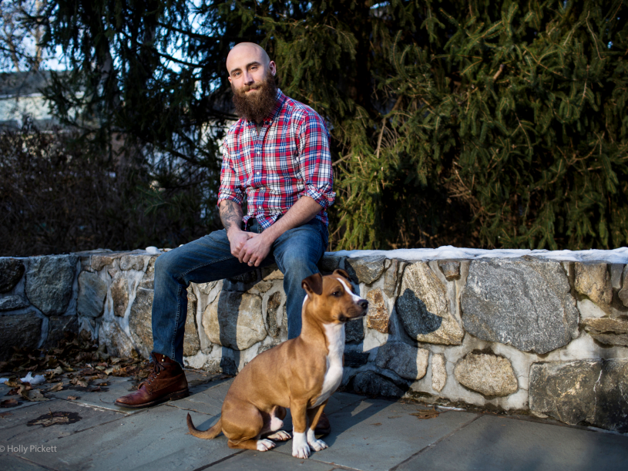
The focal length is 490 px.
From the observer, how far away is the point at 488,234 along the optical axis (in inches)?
194

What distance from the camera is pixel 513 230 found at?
488cm

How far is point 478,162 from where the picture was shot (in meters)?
4.36

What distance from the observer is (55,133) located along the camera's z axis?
24.9 feet

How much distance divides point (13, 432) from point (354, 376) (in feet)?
6.39

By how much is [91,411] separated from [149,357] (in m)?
1.17

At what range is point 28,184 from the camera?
701 cm

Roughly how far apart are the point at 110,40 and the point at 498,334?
4693mm

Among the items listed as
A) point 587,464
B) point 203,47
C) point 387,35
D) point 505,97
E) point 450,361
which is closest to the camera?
point 587,464

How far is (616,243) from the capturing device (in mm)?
4446

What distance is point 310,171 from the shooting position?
2977 mm

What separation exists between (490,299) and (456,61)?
2784mm

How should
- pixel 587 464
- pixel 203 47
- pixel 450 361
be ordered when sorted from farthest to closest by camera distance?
1. pixel 203 47
2. pixel 450 361
3. pixel 587 464

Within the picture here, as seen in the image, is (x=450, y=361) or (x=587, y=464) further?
(x=450, y=361)

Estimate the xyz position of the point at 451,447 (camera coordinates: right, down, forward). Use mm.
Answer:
(623, 957, 2204)

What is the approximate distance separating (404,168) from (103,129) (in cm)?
363

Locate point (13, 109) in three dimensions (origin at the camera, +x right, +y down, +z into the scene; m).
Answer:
(-7.20, -3.03, 11.75)

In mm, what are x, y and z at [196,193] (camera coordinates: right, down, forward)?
(-1423, -511, 5906)

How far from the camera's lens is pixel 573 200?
4.41 meters

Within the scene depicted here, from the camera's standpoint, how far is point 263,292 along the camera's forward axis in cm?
351

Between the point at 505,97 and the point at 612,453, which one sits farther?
the point at 505,97

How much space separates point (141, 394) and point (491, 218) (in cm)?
379

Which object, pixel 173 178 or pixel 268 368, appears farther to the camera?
pixel 173 178
